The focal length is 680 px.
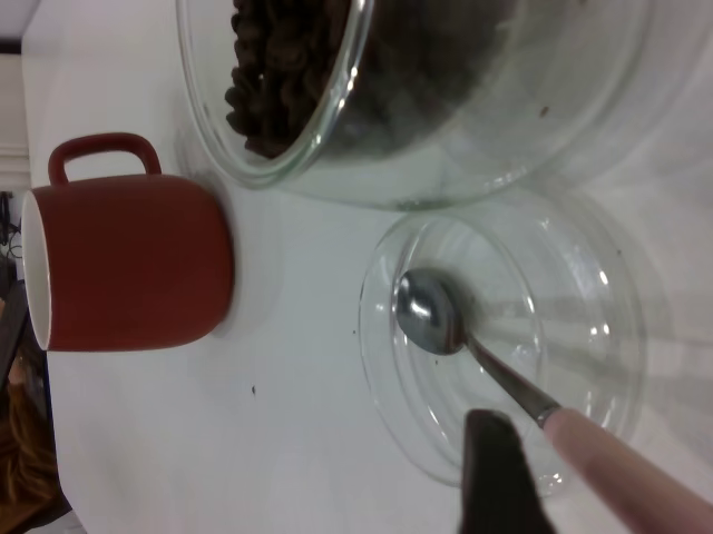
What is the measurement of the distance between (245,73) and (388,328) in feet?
0.369

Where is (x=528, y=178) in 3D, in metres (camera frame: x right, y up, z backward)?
(0.047, 0.025, -0.181)

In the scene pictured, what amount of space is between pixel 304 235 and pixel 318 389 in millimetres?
66

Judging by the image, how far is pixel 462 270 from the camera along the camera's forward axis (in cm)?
20.5

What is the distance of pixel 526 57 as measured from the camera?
0.177 meters

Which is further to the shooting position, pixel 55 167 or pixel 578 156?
pixel 55 167

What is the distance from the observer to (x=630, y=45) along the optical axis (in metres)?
0.153

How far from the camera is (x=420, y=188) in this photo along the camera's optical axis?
0.219 m

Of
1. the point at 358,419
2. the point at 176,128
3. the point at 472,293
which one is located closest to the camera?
the point at 472,293

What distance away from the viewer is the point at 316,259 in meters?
0.280

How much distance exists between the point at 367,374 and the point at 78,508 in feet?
2.277

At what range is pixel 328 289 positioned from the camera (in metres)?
0.274

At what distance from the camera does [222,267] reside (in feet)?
1.135

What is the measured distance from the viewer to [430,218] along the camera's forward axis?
21.6 cm

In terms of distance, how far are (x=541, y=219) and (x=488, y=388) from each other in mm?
54

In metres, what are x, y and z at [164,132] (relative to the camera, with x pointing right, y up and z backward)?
(-0.117, 0.088, -0.427)

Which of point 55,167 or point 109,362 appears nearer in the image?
point 55,167

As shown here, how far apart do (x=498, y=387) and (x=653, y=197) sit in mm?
72

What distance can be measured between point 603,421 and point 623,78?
0.269ft

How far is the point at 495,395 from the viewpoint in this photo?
198 millimetres

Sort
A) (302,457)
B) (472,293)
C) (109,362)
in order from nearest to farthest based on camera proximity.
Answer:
(472,293) < (302,457) < (109,362)

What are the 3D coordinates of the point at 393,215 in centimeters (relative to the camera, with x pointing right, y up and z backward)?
(1.5, 2.0, -23.3)

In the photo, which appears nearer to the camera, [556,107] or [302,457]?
[556,107]
